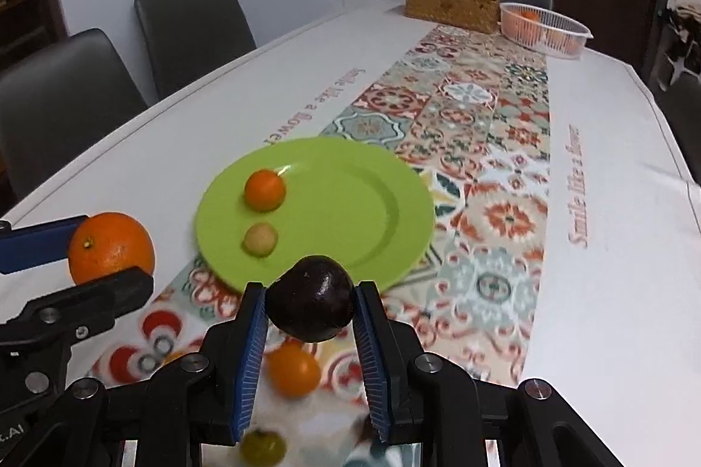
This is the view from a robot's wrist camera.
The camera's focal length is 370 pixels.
Assuming the lens faces south, is the dark purple fruit at column 309, row 303 west or east of the orange at column 108, row 244?
A) east B) west
B
Which side should I shove the white basket at column 541, row 31 from, right or left, so it slides out of the frame across the closer side edge?
A) right B) left
B
To stop the dark purple fruit at column 309, row 303 from being pushed sideways into the orange at column 108, row 244, which side of the dark purple fruit at column 309, row 303 should a stopper go on, right or left, as the camera sees it?
A) left B) right
A
